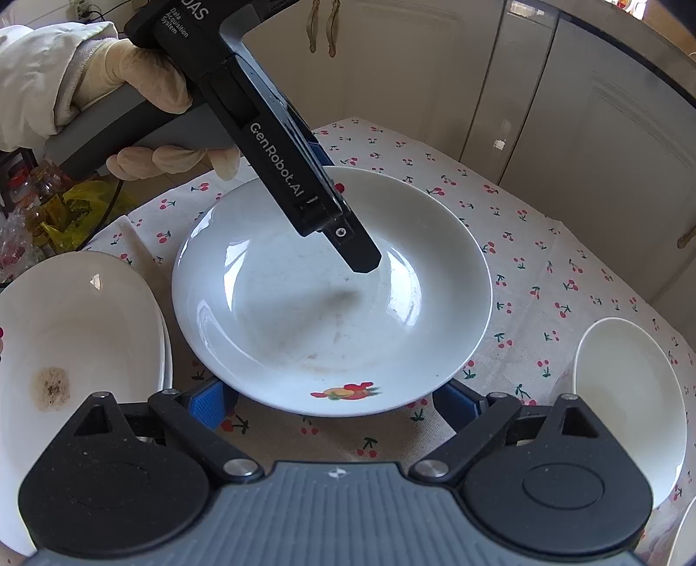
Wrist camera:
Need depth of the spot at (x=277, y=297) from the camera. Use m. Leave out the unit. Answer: 0.164
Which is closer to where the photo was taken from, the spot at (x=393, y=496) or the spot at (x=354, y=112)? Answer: spot at (x=393, y=496)
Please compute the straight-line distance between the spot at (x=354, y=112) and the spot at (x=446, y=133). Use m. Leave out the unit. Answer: 0.222
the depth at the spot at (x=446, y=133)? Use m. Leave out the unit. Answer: 0.524
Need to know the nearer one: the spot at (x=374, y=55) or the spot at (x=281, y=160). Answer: spot at (x=281, y=160)
